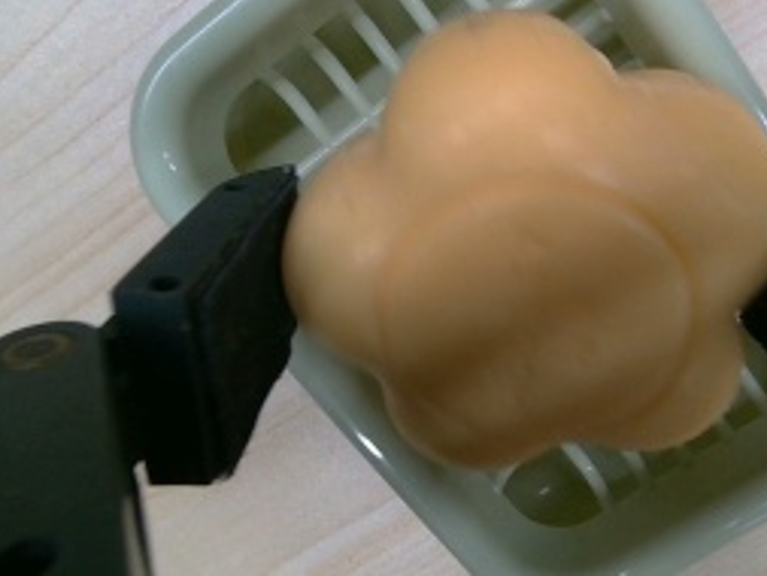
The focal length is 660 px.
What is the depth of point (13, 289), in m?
0.14
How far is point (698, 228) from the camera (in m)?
0.07
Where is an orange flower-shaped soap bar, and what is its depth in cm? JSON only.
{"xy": [538, 234], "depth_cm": 6.8}
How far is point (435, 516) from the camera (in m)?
0.11
